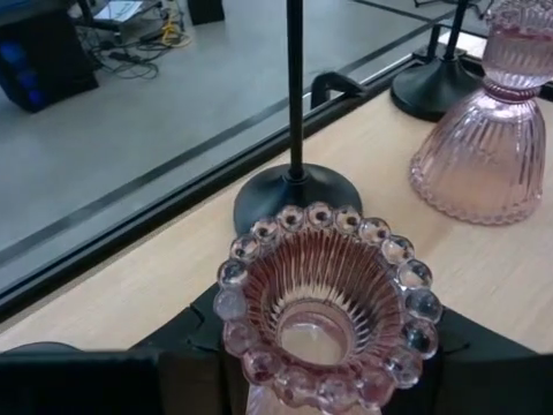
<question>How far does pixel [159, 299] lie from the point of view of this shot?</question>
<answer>roughly 0.174 meters</answer>
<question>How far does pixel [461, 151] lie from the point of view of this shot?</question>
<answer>roughly 0.186 meters</answer>
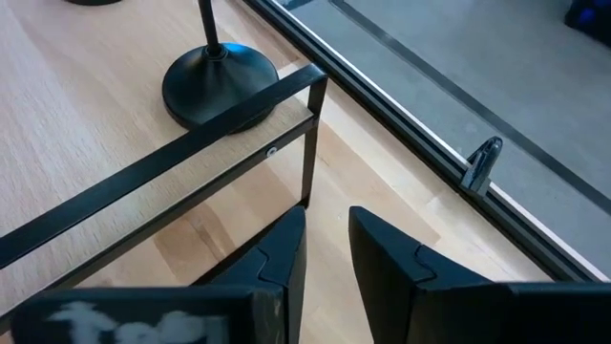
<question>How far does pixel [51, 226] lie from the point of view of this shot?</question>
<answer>roughly 0.111 meters</answer>
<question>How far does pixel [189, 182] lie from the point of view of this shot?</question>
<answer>roughly 0.158 meters</answer>
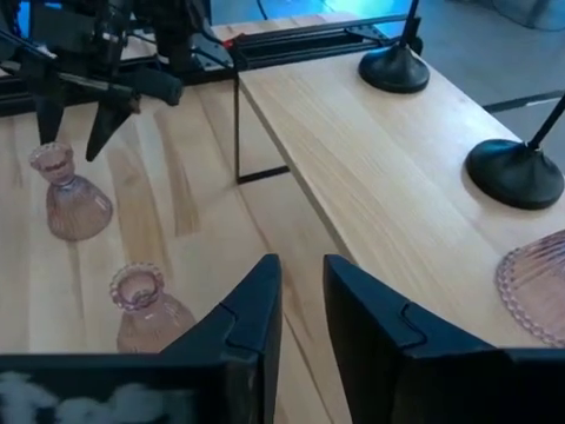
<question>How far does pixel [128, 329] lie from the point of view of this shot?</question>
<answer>roughly 0.297 meters</answer>
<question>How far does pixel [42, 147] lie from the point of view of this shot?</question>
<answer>roughly 0.354 meters</answer>
